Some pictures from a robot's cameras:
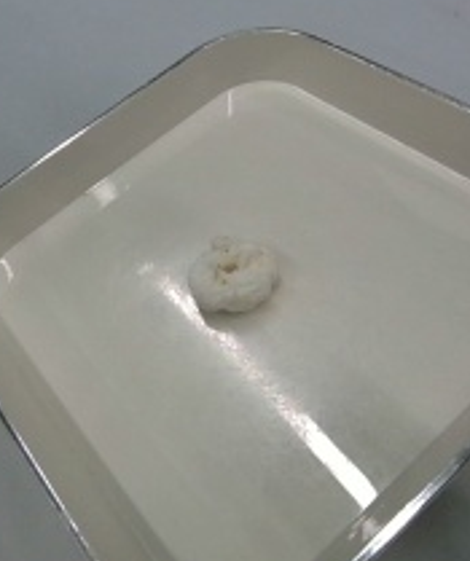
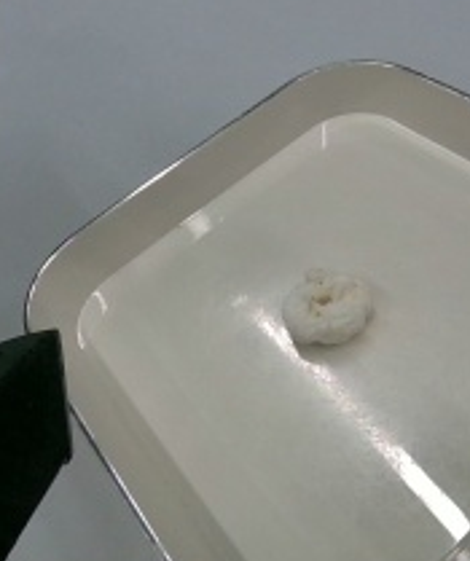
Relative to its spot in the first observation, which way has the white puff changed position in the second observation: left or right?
right

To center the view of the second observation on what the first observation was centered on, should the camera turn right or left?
right

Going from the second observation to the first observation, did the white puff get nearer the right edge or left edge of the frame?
left edge

